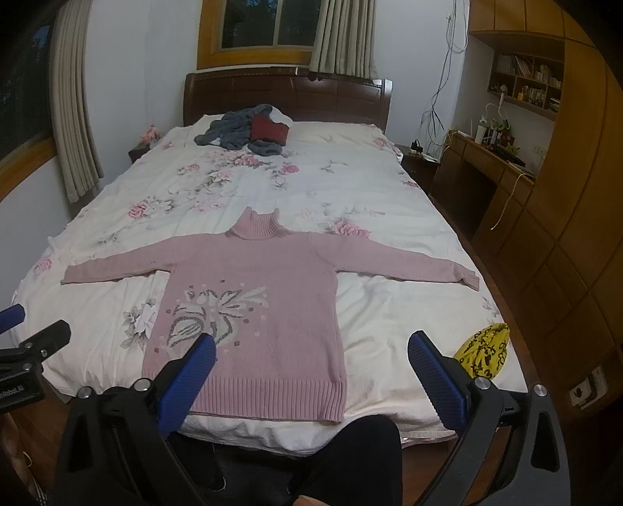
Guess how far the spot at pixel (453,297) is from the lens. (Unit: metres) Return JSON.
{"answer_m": 0.570}

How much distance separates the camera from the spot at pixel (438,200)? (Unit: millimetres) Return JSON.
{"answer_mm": 2127}

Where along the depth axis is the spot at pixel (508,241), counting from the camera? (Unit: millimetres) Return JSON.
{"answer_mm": 1255}

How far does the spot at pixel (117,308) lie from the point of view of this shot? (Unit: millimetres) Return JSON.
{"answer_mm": 449}

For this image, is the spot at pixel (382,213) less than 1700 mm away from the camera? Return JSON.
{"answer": true}

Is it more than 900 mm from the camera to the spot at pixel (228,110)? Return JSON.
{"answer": true}

